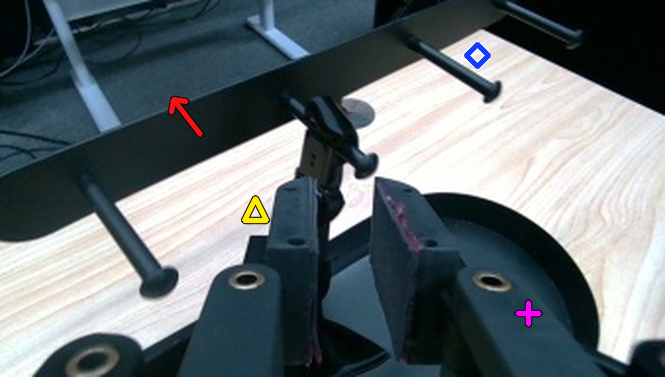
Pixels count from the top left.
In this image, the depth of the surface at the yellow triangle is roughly thirty-four centimetres.
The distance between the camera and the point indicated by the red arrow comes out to one hundred forty-five centimetres.
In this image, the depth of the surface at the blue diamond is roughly fifty-one centimetres.
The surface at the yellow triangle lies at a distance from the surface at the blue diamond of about thirty-four centimetres.
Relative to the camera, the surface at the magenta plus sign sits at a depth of six centimetres.
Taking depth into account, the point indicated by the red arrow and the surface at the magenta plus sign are one hundred fifty-four centimetres apart.
